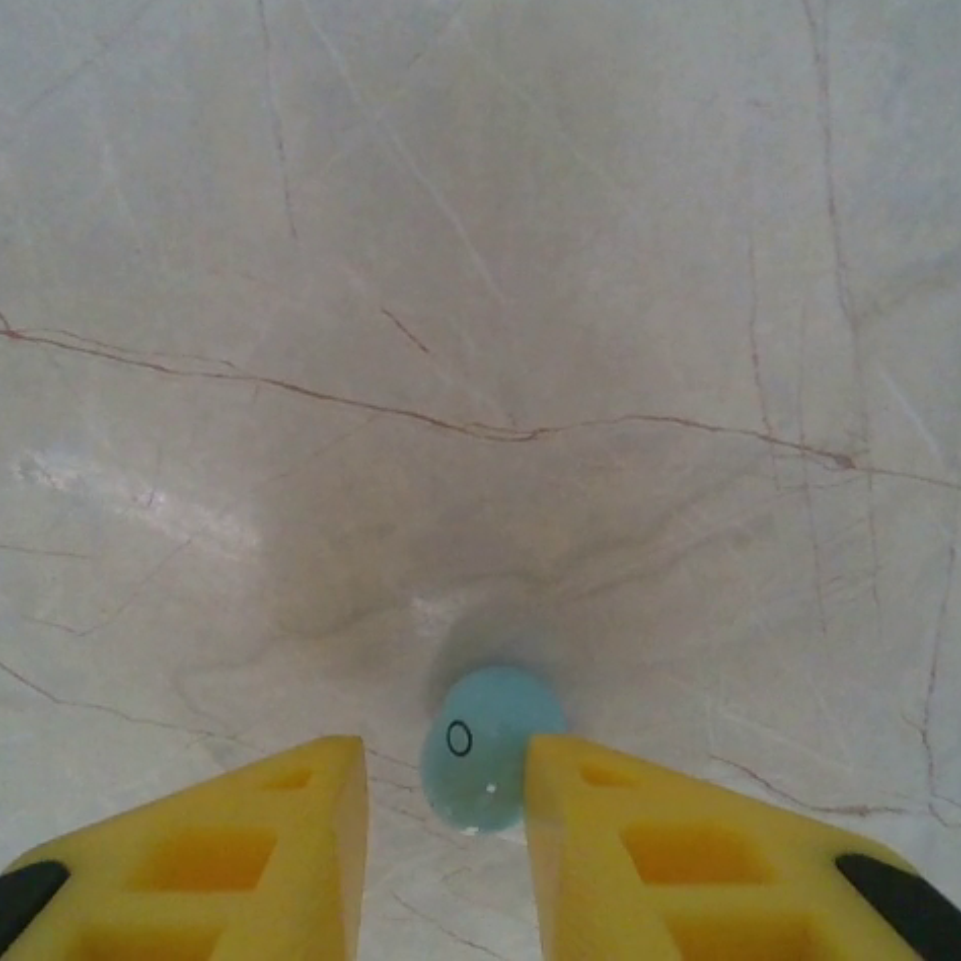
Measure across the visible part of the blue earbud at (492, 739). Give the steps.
Real size ≈ 2.1 cm
Edge pixels: (450, 824), (527, 670)
Apparent size = √((527 - 450)² + (824 - 670)²) = 172 px
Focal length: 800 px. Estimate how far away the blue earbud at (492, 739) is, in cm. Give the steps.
Distance = focal length · real size / apparent size = 800 · 2.1 / 172 = 9.8 cm
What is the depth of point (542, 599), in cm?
10.0
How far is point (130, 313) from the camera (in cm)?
8.8
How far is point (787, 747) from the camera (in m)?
0.11
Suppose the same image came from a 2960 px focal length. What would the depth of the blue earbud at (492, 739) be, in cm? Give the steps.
Distance = focal length · real size / apparent size = 2960 · 2.1 / 172 = 36.1 cm
